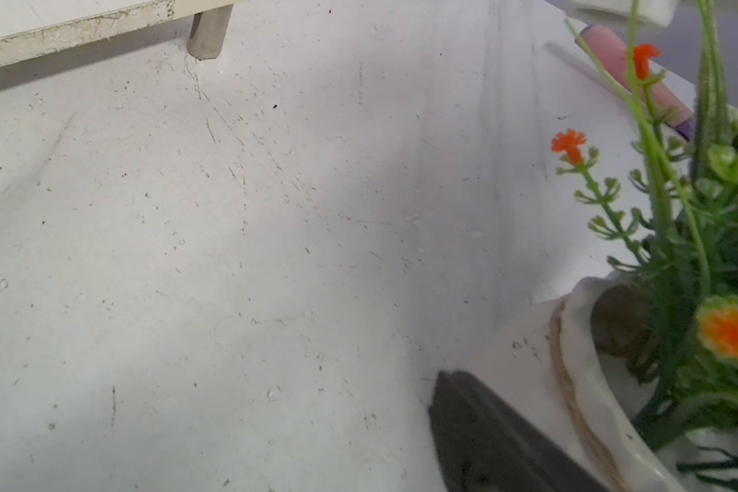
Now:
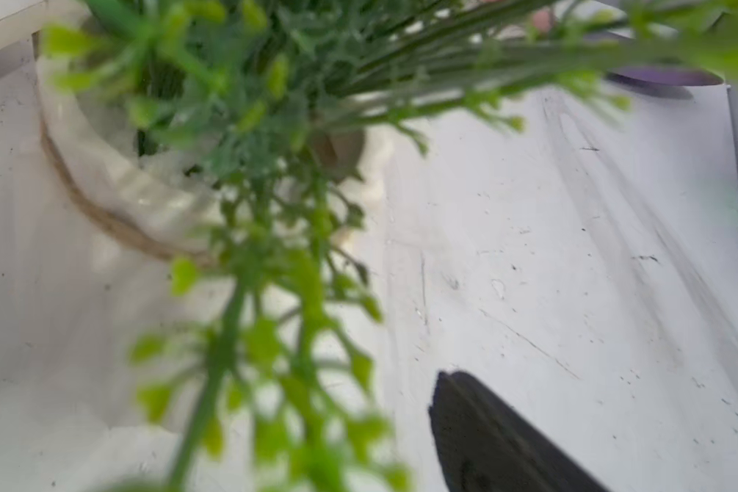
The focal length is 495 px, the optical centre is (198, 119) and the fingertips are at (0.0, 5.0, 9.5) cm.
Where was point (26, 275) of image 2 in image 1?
[174, 214]
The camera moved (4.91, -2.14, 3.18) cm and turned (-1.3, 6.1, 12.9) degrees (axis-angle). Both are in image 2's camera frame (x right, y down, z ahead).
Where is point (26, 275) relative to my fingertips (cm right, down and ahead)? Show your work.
Same point in image 1: (174, 214)
Lens distortion: small
Corrected for the turn = (174, 214) rotated by (1.3, -6.1, -12.9) degrees = (142, 212)
Disparity in x = 142 - 26 = 116 px
Pixels from centre = 142 - 198 = -56 px
Depth = (focal length × move right - pixels from centre × move ahead) / disparity = (495 × 4.91 - (-56) × 3.18) / 116 = (2430.45 - (-178.08)) / 116 = 2608.53 / 116 = 22.5 cm
Right of the camera ≈ -7.8 cm
Down from the camera ≈ 6.7 cm
From the fingertips = (right, down, depth) - fingertips = (-7.8, 6.7, 22.5) - (0.0, 5.0, 9.5) = (-7.8, 1.7, 13.0) cm
Between the fingers? no
